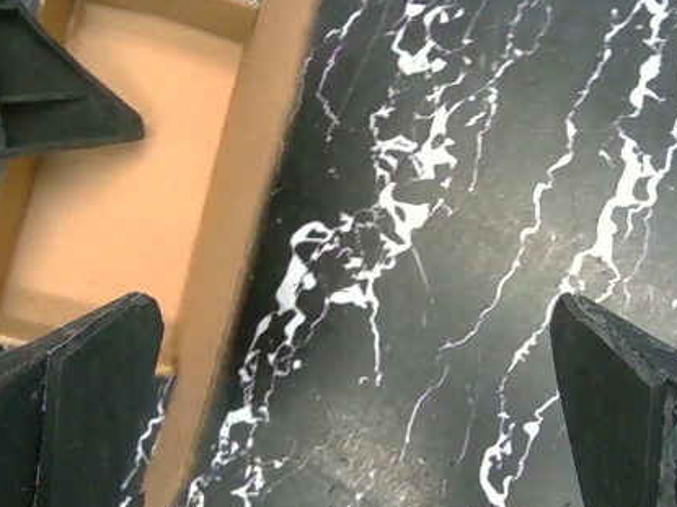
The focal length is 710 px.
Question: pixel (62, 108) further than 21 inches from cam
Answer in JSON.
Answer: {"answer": false}

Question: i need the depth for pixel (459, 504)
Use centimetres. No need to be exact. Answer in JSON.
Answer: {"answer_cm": 35}

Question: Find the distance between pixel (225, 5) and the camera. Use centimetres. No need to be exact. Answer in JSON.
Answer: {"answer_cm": 34}

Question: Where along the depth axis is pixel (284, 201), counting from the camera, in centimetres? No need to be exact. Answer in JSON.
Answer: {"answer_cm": 38}

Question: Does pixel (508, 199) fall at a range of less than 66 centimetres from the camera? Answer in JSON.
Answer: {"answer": true}

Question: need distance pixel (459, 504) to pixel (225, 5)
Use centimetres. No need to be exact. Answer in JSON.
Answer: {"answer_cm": 27}

